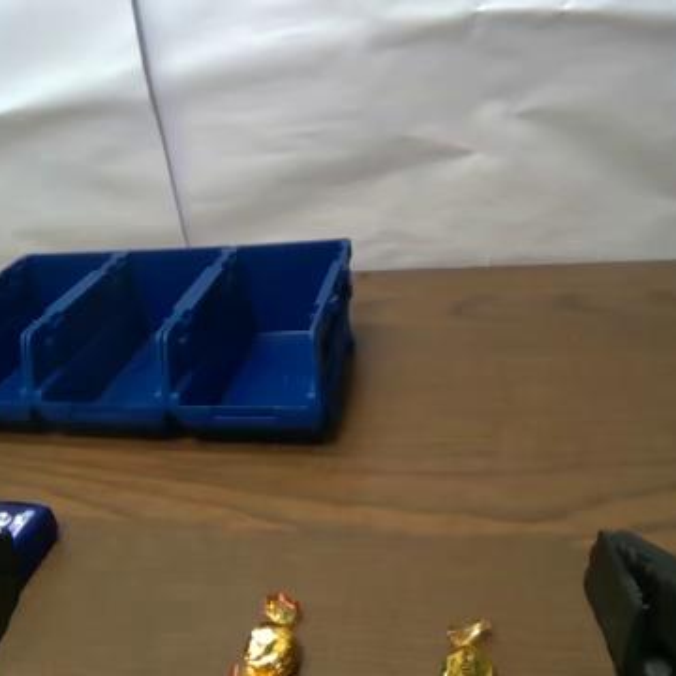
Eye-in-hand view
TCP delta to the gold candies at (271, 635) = left by 0.7 inches, then down by 6.3 inches, then forward by 3.9 inches
